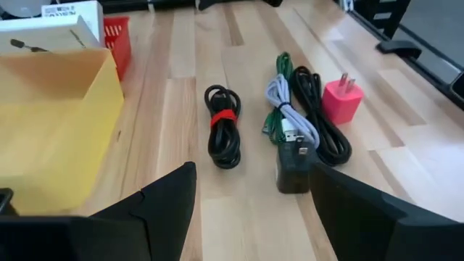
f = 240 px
Q1. sideways offset the small plug-in charger block at pixel column 297, row 156 vs gripper
I need it in centimetres.
A1. 4.3 centimeters to the right

Q2. pointing at the pink plug at pixel column 344, row 94: required horizontal and vertical move
I need it in centimetres.
A2. 10.9 centimeters to the right, then 0.8 centimeters up

Q3. Along the line the hand is pointing, how far ahead of the fingertips does the pink plug at pixel column 344, row 94 lie? I need it in centimetres.
A3. Approx. 15.6 centimeters

Q4. What's the straight-line gap from fingertip to the white box at pixel column 51, row 33? I need it in centimetres.
A4. Approx. 30.5 centimeters

Q5. How far to go forward till I'm level with the small plug-in charger block at pixel column 297, row 156? I need it in centimetres.
A5. Approx. 8.4 centimeters

